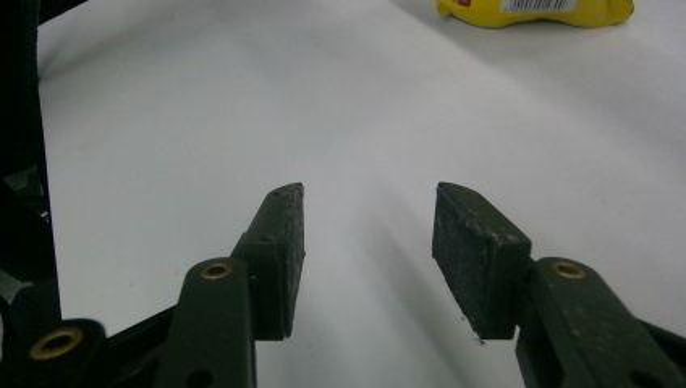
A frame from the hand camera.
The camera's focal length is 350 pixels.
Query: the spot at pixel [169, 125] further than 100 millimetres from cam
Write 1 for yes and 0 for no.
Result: 1
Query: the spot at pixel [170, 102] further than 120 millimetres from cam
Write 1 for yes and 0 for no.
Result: 1
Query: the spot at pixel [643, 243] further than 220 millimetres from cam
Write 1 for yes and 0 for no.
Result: 0
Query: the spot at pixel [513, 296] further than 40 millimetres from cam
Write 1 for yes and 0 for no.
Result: 1
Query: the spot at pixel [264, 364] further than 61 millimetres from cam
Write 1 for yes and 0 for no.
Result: 1
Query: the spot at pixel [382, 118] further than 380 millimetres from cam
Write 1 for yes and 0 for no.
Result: 0
